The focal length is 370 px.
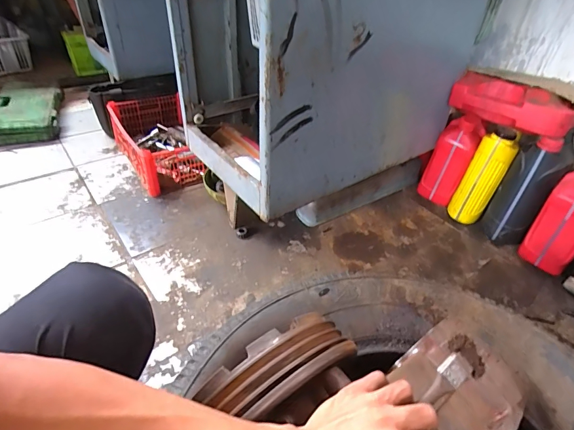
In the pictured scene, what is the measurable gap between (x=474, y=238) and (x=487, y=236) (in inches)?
1.76

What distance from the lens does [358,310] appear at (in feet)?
2.084

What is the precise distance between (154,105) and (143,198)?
402mm

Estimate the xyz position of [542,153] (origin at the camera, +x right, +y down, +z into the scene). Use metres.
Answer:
(0.606, -0.147, 0.850)

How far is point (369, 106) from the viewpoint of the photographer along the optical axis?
80.9 centimetres

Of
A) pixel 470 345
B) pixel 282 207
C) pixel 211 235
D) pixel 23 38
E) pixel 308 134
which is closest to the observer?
pixel 470 345

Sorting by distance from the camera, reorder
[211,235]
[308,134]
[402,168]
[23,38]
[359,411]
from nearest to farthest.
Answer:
1. [359,411]
2. [308,134]
3. [211,235]
4. [402,168]
5. [23,38]

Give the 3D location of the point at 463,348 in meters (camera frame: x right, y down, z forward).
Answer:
(0.173, 0.130, 0.359)

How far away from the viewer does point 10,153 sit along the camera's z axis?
4.124 ft

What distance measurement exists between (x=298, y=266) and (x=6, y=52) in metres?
1.789

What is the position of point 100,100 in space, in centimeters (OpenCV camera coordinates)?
(-63.7, -39.2, 126.0)

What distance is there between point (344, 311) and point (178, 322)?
37.2 centimetres

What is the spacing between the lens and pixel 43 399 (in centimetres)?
25.6

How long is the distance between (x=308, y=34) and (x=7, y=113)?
4.012 ft

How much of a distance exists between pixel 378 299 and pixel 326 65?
43.0 centimetres

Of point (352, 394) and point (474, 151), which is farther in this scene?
point (474, 151)

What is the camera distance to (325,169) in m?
0.815

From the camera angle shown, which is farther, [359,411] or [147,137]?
[147,137]

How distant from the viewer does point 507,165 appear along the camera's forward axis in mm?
941

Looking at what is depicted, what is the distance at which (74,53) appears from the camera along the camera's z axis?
5.819ft

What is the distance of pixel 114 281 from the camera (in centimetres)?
36.5

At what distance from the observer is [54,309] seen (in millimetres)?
328

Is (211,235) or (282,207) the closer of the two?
(282,207)
